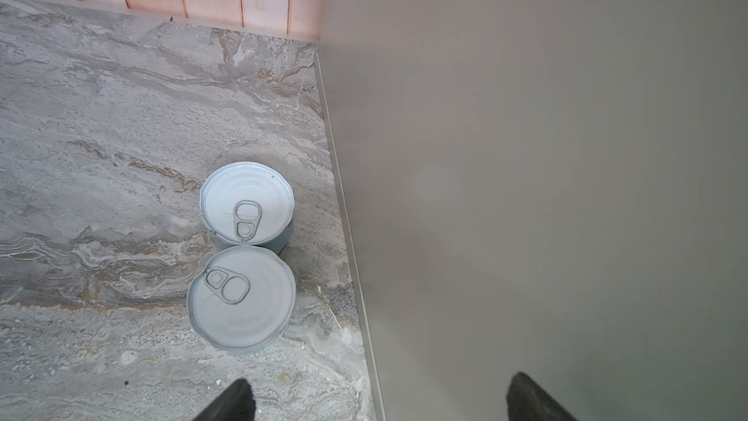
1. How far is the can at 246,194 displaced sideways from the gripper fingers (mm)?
left 113
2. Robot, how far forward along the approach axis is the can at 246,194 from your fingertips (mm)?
173
